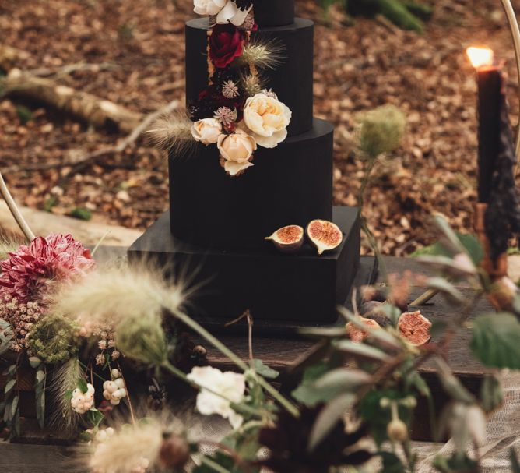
Operator: Which one's longer overall, the halved fig at (x=288, y=238) or the round black cake tier at (x=251, y=192)?
Robot: the round black cake tier
Operator: Does the dried pampas grass at (x=118, y=295) measure less than 0.24 feet from side to side? Yes or no?
Robot: yes
Operator: the depth at the round black cake tier at (x=251, y=192)?
Robot: 5 feet
Operator: Is the halved fig at (x=288, y=238) small enough across to fit a 0.2 feet opening? Yes or no?
Robot: yes
Operator: Which sits closer to the camera, the dried pampas grass at (x=118, y=295) or the halved fig at (x=288, y=238), in this frame?
Robot: the dried pampas grass
